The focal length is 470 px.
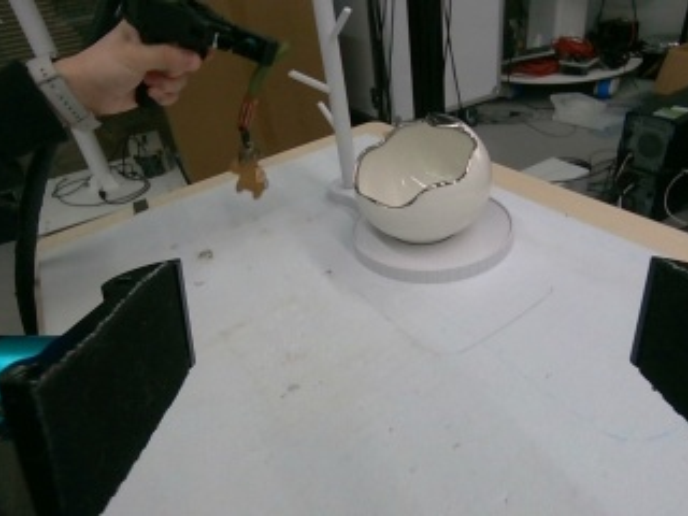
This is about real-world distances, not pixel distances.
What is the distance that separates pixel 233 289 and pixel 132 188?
84.73 inches

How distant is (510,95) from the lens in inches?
112.31

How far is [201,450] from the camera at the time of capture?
1.057 ft

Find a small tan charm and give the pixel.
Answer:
[252, 179]

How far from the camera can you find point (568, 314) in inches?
14.68

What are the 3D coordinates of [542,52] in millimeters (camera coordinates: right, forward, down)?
(1219, 2804, -1258)

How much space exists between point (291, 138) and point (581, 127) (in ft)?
4.735

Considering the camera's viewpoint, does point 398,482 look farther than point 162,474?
No

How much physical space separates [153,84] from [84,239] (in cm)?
25.9

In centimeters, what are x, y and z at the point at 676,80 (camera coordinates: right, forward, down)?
(156.2, 212.5, -83.5)

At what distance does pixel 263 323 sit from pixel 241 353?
0.037m

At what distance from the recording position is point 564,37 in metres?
2.811

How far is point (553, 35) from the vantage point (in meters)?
2.870

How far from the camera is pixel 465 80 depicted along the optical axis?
2.599 meters

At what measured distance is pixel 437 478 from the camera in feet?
0.919

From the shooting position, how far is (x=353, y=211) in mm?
568

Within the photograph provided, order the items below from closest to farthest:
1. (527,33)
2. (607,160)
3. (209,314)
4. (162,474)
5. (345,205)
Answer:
1. (162,474)
2. (209,314)
3. (345,205)
4. (607,160)
5. (527,33)

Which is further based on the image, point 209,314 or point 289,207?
point 289,207
